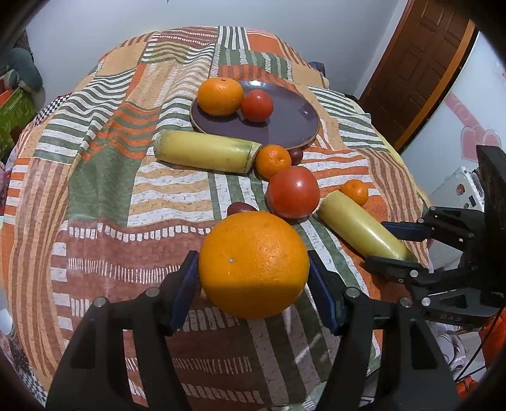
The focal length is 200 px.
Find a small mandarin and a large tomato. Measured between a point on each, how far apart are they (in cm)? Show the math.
Small mandarin: at (272, 161), depth ≈ 18.9 cm
Large tomato: at (293, 192), depth ≈ 15.8 cm
Gap in the image plane ≈ 3.5 cm
Depth gap = 18.9 - 15.8 = 3.1 cm
Straight-line distance = sqrt(gap in the image plane^2 + depth gap^2) = sqrt(3.5^2 + 3.1^2) = 4.7 cm
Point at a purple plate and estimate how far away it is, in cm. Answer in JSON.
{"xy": [284, 126], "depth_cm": 26.9}
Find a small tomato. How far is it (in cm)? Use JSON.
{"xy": [256, 105], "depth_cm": 23.7}
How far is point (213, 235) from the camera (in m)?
0.102
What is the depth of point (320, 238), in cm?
16.9
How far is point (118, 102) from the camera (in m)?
0.262
